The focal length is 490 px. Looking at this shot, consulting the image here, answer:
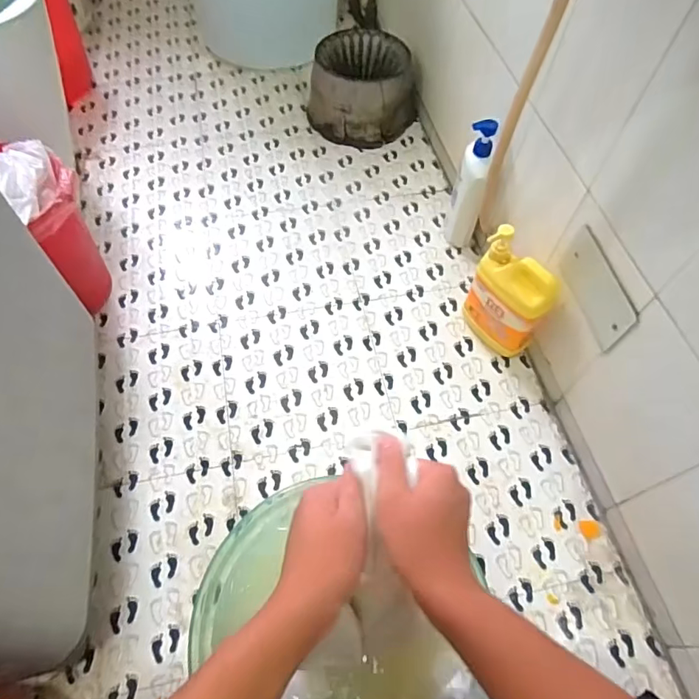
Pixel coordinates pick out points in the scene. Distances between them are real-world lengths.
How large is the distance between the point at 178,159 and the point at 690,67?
109.6cm

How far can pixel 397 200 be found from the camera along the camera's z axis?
3.958 ft

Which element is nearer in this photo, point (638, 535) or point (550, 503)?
point (638, 535)

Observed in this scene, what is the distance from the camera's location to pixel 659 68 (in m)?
0.57

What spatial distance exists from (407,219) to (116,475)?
81.9 cm

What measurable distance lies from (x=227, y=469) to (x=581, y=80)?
0.82m

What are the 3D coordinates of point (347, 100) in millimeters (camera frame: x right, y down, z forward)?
(-5, -612, 1216)

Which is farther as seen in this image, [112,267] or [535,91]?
[112,267]

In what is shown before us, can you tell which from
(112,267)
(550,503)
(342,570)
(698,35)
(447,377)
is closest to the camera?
(342,570)

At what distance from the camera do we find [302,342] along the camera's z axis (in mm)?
998

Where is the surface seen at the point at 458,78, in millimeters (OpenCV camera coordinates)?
(247, -614, 1122)

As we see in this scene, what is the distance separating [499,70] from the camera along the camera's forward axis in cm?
94.1

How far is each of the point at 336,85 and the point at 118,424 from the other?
0.91 metres

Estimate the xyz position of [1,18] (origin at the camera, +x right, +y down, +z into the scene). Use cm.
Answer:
(-62.1, -59.0, 88.1)

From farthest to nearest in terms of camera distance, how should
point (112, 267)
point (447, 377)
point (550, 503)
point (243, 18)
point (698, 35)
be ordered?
point (243, 18)
point (112, 267)
point (447, 377)
point (550, 503)
point (698, 35)

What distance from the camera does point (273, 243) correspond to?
3.701 feet

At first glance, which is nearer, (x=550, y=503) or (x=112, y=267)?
(x=550, y=503)

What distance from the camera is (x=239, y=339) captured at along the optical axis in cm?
99.8

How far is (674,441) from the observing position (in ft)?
2.18

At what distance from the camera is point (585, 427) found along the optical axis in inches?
32.98

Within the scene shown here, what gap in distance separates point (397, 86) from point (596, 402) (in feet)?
2.91

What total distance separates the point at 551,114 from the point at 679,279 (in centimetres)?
36.9

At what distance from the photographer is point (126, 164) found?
1241 millimetres
